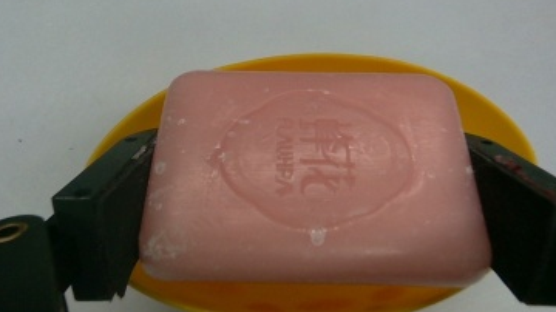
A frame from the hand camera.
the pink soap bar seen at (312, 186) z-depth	7.4 cm
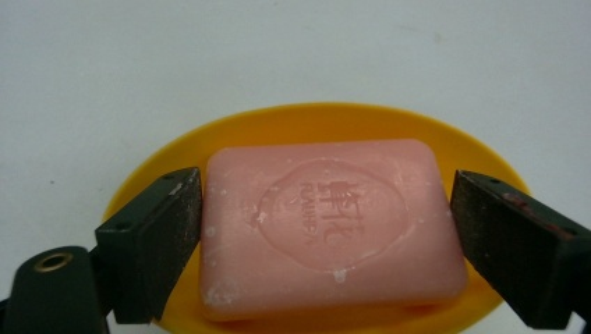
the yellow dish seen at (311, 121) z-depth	10.6 cm
